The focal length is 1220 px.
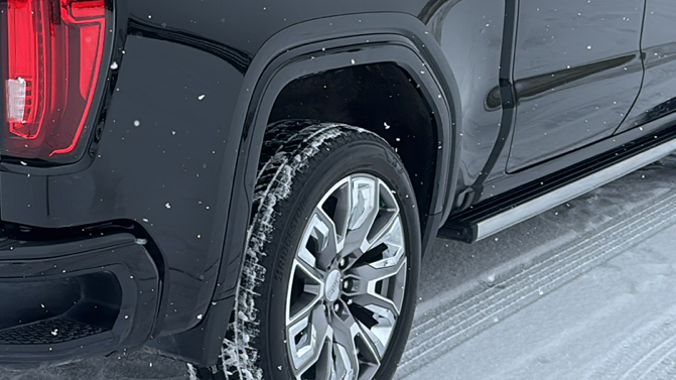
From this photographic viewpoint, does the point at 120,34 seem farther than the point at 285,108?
No

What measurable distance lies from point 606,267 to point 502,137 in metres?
1.13

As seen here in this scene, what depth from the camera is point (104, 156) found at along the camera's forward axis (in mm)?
2549

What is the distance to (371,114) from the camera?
3.76 meters

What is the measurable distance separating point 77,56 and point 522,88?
1970 millimetres

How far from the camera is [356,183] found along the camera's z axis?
10.9 feet

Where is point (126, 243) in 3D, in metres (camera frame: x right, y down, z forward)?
(-0.46, 0.12, 2.63)

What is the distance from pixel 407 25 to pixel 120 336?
1.26 meters

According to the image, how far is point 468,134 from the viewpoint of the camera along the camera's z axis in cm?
384

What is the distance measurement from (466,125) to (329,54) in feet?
2.66

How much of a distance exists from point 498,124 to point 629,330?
0.86 metres

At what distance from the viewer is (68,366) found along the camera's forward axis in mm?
3798

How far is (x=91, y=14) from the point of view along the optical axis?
245cm

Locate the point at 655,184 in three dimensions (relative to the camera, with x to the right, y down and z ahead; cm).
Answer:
(157, -3, 637)

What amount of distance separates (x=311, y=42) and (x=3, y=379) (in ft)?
4.85

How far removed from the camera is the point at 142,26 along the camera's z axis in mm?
2565

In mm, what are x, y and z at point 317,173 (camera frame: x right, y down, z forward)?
(-52, -41, 3114)

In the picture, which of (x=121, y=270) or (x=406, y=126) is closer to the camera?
(x=121, y=270)

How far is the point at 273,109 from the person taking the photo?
3338mm

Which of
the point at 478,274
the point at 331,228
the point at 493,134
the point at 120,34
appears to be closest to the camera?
the point at 120,34

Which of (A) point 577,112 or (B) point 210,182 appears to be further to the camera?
(A) point 577,112

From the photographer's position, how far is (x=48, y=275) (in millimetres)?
2485

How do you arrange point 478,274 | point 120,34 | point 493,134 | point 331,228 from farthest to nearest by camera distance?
point 478,274 → point 493,134 → point 331,228 → point 120,34
